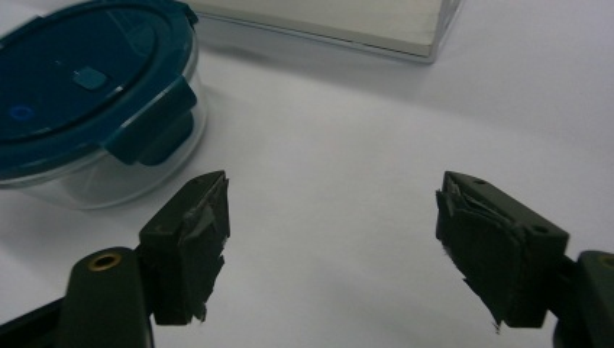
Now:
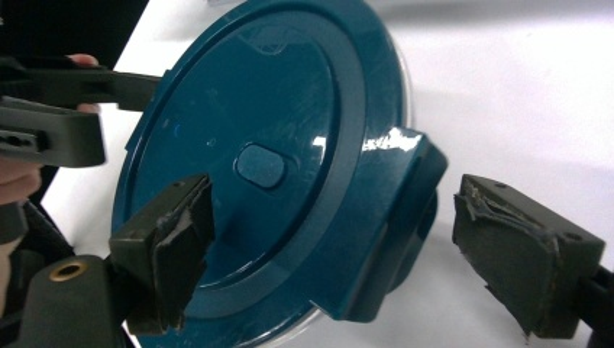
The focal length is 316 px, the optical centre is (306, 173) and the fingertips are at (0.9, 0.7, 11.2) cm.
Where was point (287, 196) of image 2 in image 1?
[102, 95]
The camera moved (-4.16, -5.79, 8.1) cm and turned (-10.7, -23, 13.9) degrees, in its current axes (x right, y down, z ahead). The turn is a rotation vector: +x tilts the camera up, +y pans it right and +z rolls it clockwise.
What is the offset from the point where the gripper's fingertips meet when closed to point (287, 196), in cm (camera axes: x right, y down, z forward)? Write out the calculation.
Same point in image 1: (102, 95)
Lens distortion: small
Without the rotation = (102, 95) rotated by (10.7, 23, -13.9) degrees = (228, 79)
Disparity in y = 79 - 196 = -117 px
Pixels from centre = 79 - 173 = -94 px
Depth = (focal length * move down - pixels from centre * move ahead) / disparity = (316 * (-5.79) - (-94) * 8.1) / (-117) = (-1829.64 - (-761.4)) / (-117) = -1068.24 / (-117) = 9.1 cm
Right of the camera = (x - centre x) * depth / focal length = (287 - 306) * 9.1 / 316 = -0.5 cm
Down from the camera = (y - centre y) * depth / focal length = (196 - 173) * 9.1 / 316 = 0.7 cm
Offset = (right, down, depth) - fingertips = (-0.5, 0.7, 9.1) - (0.9, 0.7, 11.2) = (-1.4, 0.0, -2.1) cm
Between the fingers? yes
